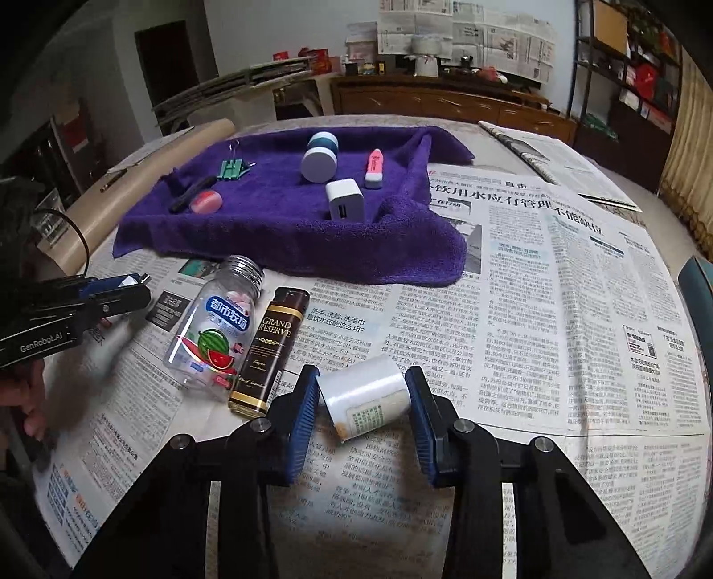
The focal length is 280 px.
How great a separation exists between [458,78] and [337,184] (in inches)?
76.63

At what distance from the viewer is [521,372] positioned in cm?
12.7

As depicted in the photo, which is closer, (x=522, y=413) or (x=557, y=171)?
(x=522, y=413)

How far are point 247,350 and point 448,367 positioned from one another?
0.109 m

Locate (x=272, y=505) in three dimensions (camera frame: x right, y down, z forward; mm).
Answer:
(-41, 93, 97)

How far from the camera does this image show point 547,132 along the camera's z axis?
133.9cm

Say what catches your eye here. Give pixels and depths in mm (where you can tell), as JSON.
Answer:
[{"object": "newspaper", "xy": [534, 311], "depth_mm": 149}, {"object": "clear candy bottle", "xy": [211, 334]}, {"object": "white pill bottle", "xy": [366, 396], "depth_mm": 93}, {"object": "dark lighter", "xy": [269, 351], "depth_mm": 137}]

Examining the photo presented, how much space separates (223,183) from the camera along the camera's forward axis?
0.293m

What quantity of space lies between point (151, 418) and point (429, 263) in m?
0.205

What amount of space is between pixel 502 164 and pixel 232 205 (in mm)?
326

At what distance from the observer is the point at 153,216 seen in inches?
8.00

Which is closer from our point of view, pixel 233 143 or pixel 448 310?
pixel 448 310

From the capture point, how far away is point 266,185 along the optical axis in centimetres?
26.8

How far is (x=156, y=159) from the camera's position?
1.223ft

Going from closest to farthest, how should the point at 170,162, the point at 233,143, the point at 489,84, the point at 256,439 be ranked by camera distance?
the point at 256,439 < the point at 233,143 < the point at 170,162 < the point at 489,84

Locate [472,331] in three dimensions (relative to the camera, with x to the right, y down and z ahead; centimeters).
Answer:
(6.2, 1.5, 14.6)

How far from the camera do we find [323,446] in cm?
11.5

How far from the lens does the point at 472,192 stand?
23.8 cm
